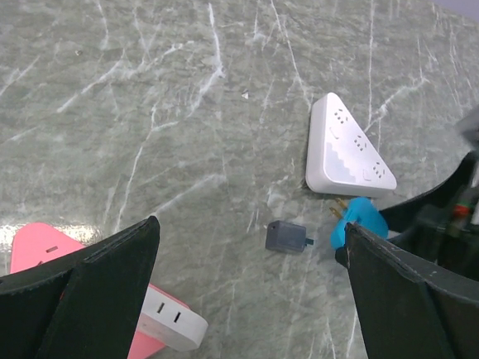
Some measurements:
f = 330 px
> From the camera's viewpoint, on which side of the plug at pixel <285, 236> is the pink triangular socket block at pixel <39, 243> not located: right or left?
right
> Sweeping the pink triangular socket block at pixel <39, 243> closer to the white triangular socket block at pixel <346, 166>: fingers go on which side of the pink triangular socket block at pixel <39, 243>, left or right, in the camera view?
left
> If rows were numbered upward starting from the bottom edge, which of the white triangular socket block at pixel <346, 166> or the pink triangular socket block at pixel <39, 243> would be in a higher-numbered row?
the white triangular socket block
> Would a leftward sideways sweep of the gripper, in the camera's view, be the direction that could clip the white triangular socket block at pixel <346, 166>?
no
> If depth is the z coordinate along the optical axis, pointing away from the lens, is the depth of the pink triangular socket block at pixel <39, 243> higher than that of the white triangular socket block at pixel <346, 166>?
no
